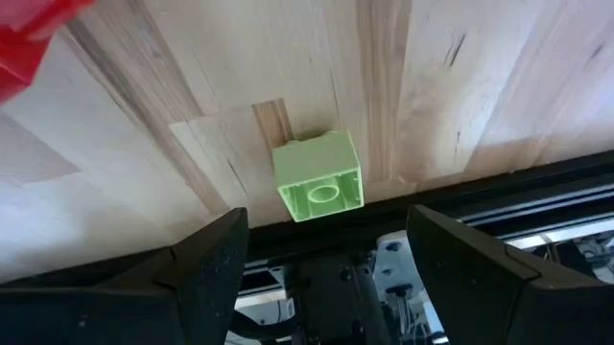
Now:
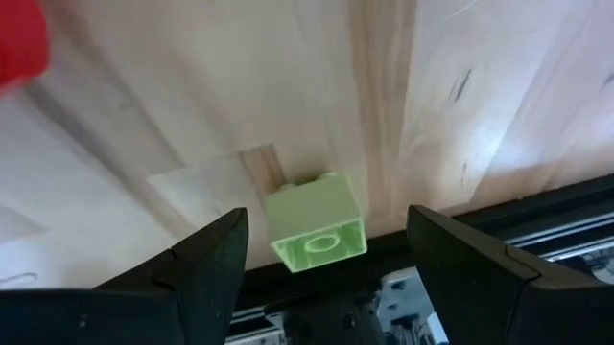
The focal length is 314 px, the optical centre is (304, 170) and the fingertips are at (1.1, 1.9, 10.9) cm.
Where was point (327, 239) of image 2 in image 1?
[328, 189]
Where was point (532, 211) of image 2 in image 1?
[522, 184]
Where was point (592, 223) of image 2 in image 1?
[579, 198]
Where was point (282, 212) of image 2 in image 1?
[287, 164]
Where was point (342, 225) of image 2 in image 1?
[343, 174]
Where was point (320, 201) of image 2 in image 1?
[323, 154]
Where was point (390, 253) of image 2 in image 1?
[386, 215]
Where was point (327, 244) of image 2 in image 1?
[328, 195]
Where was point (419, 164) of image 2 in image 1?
[415, 129]
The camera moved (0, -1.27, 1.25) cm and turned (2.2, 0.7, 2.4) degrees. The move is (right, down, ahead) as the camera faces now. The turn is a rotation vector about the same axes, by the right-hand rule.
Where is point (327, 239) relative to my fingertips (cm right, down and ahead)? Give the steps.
Match in image 1: (328, 189)
Lens distortion: small
Without the rotation = (328, 189) rotated by (-2.2, -0.7, -2.4) degrees = (325, 200)
Parallax in y = 200 - 239 = -39 px
Pixels from centre = 200 - 170 = 30 px
Depth = (focal length · move down - pixels from centre · move ahead) / parallax = (314 · (-1.27) - 30 · 1.25) / (-39) = (-398.78 - 37.5) / (-39) = -436.28 / (-39) = 11.2 cm
Right of the camera = (x - centre x) · depth / focal length = (327 - 304) · 11.2 / 314 = 0.8 cm
Down from the camera = (y - centre y) · depth / focal length = (239 - 170) · 11.2 / 314 = 2.5 cm
Offset = (right, down, depth) - fingertips = (0.8, 2.5, 11.2) - (1.1, 1.9, 10.9) = (-0.3, 0.6, 0.3) cm
Would closing now pinch that exact spot? yes
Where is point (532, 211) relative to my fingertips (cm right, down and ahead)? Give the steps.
Match in image 1: (522, 184)
Lens distortion: small
Without the rotation = (522, 184) rotated by (-2.2, -0.7, -2.4) degrees = (517, 187)
Parallax in y = 187 - 211 = -24 px
Pixels from centre = 187 - 170 = 17 px
Depth = (focal length · move down - pixels from centre · move ahead) / parallax = (314 · (-1.27) - 17 · 1.25) / (-24) = (-398.78 - 21.25) / (-24) = -420.03 / (-24) = 17.5 cm
Right of the camera ≈ 12.9 cm
Down from the camera ≈ 2.3 cm
Offset = (right, down, depth) - fingertips = (12.9, 2.3, 17.5) - (1.1, 1.9, 10.9) = (11.8, 0.4, 6.6) cm
Would closing now pinch that exact spot? no
